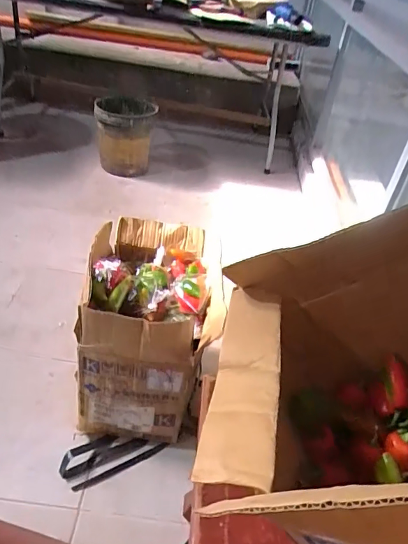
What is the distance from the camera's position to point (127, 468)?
42.60 inches

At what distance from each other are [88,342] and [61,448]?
0.33 m

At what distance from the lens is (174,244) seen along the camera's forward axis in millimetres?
1249

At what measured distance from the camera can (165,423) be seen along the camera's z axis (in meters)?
1.08

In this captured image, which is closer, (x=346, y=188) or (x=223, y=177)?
(x=223, y=177)

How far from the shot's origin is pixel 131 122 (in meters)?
2.08

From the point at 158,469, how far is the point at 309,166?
2.19 metres

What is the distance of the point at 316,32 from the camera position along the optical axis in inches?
90.37

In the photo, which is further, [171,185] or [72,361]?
[171,185]

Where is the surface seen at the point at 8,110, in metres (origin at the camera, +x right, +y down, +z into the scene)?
(-1.150, -0.949, 2.560)

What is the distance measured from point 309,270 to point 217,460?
234mm

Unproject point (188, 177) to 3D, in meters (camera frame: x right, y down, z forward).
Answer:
(-0.074, -0.462, 2.146)

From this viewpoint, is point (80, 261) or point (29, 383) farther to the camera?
point (80, 261)

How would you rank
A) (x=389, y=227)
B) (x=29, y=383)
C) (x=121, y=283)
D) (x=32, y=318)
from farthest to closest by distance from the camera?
(x=32, y=318)
(x=29, y=383)
(x=121, y=283)
(x=389, y=227)

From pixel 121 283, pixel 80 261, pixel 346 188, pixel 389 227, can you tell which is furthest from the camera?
pixel 346 188

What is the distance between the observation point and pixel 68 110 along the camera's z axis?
254.7 cm

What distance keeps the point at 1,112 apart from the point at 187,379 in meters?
2.29

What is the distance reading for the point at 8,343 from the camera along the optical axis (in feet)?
4.43

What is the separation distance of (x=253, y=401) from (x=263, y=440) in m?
0.05

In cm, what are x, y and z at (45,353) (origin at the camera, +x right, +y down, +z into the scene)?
(-47.6, 24.4, 130.7)

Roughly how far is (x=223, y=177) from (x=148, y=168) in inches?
15.84

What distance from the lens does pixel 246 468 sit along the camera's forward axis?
374mm

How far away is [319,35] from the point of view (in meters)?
2.32
